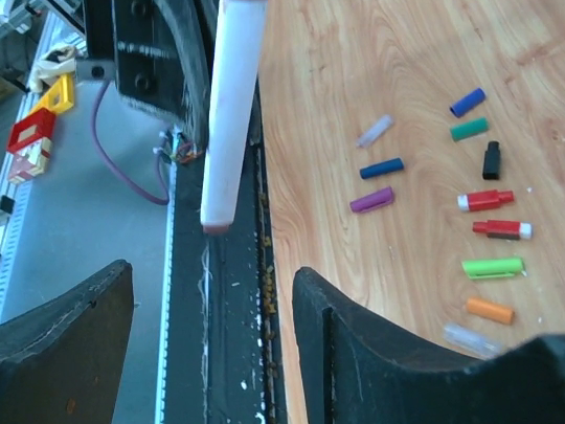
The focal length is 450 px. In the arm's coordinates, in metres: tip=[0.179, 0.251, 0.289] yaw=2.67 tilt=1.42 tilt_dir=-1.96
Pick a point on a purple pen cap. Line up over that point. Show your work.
Purple pen cap: at (380, 199)
Where the gripper would land: (400, 390)
Error right in the picture ≈ 0.014 m, ignoring height (the point only appears left of the landing spot because of the viewpoint)
Error up in the picture ≈ 0.170 m
Picture right, in the arm's axes = (cos(yaw), sin(yaw)) = (cos(2.67), sin(2.67)) = (-0.891, 0.454)
Picture up, in the arm's axes = (-sin(yaw), cos(yaw)) = (-0.454, -0.891)
Move = error right × picture right + error up × picture up = 0.014 × (-0.891, 0.454) + 0.170 × (-0.454, -0.891) = (-0.090, -0.145) m
Goal = tip + move = (0.179, 0.251) + (-0.090, -0.145) = (0.089, 0.106) m
Distance to move = √((-0.090)² + (-0.145)²) = 0.171 m
Lined up before the move (within 0.02 m)? 0.171 ≥ 0.02, so no
